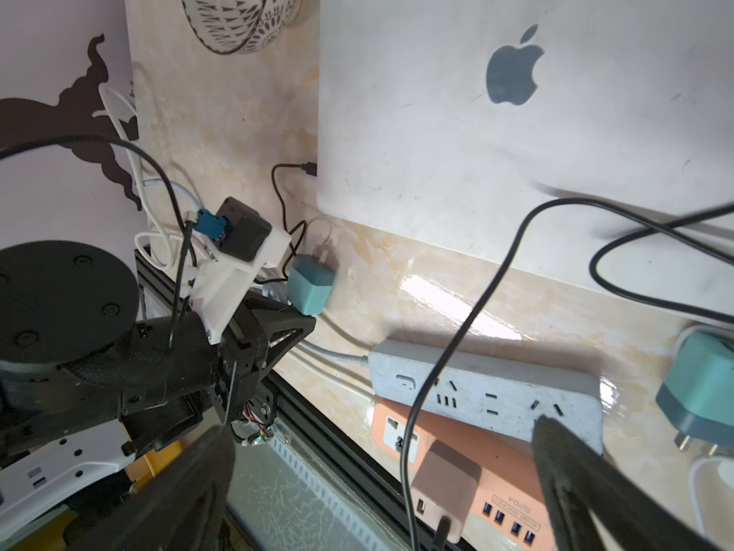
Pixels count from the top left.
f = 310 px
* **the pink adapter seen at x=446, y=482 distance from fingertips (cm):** 16.7
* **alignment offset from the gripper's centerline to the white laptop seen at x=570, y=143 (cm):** 10.4 to the right; 6.9 up
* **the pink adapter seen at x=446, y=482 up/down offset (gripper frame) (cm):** 14.3 down
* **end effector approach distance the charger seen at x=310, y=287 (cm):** 19.0
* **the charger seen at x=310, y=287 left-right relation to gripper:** left
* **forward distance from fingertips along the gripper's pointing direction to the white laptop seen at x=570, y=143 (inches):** 4.8
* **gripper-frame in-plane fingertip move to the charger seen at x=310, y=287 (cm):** 7.0 to the left; 5.8 down
